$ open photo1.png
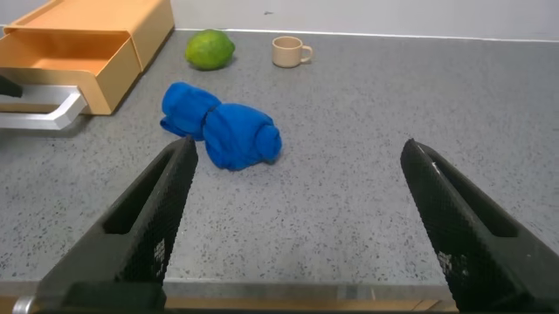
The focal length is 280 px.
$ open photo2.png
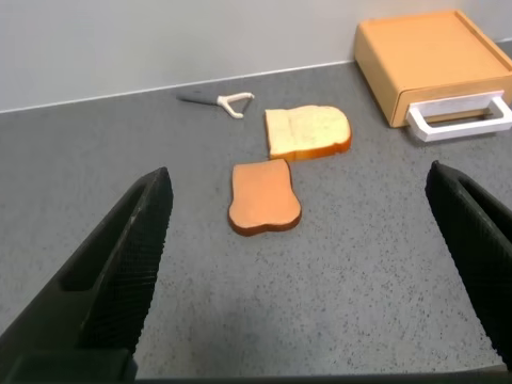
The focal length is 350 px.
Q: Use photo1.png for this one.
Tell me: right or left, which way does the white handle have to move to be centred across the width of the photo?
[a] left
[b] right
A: [b] right
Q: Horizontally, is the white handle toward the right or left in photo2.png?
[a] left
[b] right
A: [b] right
